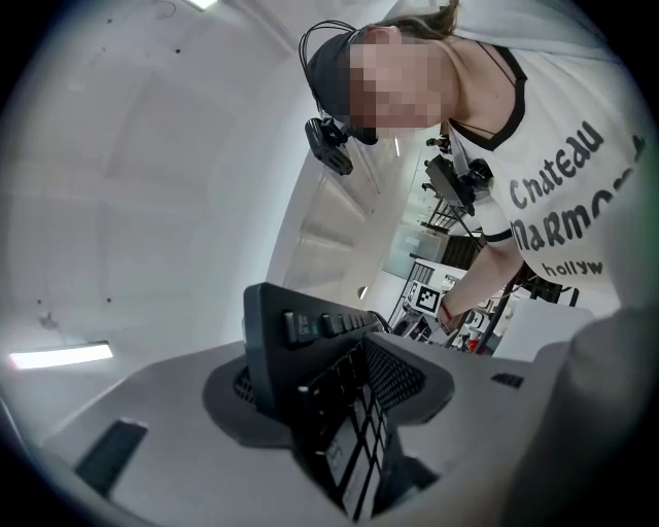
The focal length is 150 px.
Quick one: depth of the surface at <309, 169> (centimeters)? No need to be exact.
109 cm
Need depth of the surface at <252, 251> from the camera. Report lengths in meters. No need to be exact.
1.24 m
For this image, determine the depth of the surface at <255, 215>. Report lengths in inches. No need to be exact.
47 in
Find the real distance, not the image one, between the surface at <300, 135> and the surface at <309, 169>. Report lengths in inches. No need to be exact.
12 in
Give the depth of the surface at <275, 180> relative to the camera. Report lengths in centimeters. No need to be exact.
111 cm
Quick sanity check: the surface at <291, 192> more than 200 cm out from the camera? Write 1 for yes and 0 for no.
0
